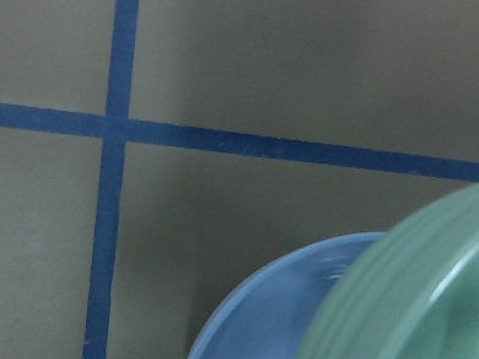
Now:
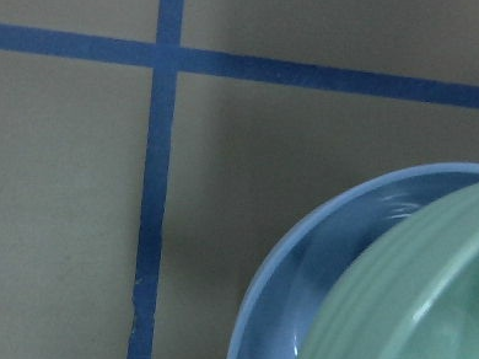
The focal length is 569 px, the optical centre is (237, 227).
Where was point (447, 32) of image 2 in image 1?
[379, 104]
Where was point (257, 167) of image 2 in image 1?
[203, 231]
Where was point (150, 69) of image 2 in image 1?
[99, 139]
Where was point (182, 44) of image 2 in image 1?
[130, 116]
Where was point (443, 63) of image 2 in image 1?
[376, 132]
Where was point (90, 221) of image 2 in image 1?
[40, 285]
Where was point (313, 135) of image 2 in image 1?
[256, 200]
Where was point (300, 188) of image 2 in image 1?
[244, 250]
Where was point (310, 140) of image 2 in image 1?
[253, 205]
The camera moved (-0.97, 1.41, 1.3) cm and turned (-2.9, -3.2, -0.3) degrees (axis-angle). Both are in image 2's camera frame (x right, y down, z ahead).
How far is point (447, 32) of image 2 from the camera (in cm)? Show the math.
Same point in image 1: (379, 104)
Lens distortion: small
With the camera's turn undone = (379, 104) rotated by (2.9, 3.2, 0.3) degrees = (416, 72)
Shift in y = 72 − 32 = 40 px
Pixels from centre = 72 − 227 = -155 px
Depth = (focal length × move down − pixels from centre × move ahead) ÷ shift = (569 × 1.41 − (-155) × 1.3) ÷ 40 = (802.29 − (-201.5)) ÷ 40 = 1003.79 ÷ 40 = 25.1 cm
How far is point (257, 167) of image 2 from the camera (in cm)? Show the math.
Same point in image 1: (203, 231)
Lens distortion: small
With the camera's turn undone = (203, 231) rotated by (2.9, 3.2, 0.3) degrees = (235, 202)
Shift in y = 202 − 167 = 35 px
Pixels from centre = 202 − 227 = -25 px
Depth = (focal length × move down − pixels from centre × move ahead) ÷ shift = (569 × 1.41 − (-25) × 1.3) ÷ 35 = (802.29 − (-32.5)) ÷ 35 = 834.79 ÷ 35 = 23.9 cm
